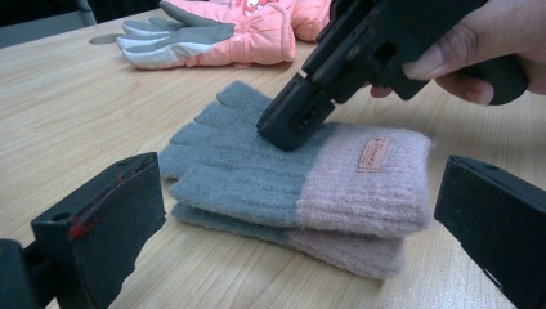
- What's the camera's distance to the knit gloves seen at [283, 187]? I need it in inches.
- About 5.4 in from the camera.
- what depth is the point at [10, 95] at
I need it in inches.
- It's 10.6 in away.
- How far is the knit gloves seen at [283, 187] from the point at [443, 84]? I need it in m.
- Roughly 0.117 m in a straight line.
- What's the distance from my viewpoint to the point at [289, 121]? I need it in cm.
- 15.1 cm, roughly.
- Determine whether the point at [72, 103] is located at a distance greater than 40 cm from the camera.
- no
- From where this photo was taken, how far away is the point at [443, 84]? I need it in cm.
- Around 16.7 cm.
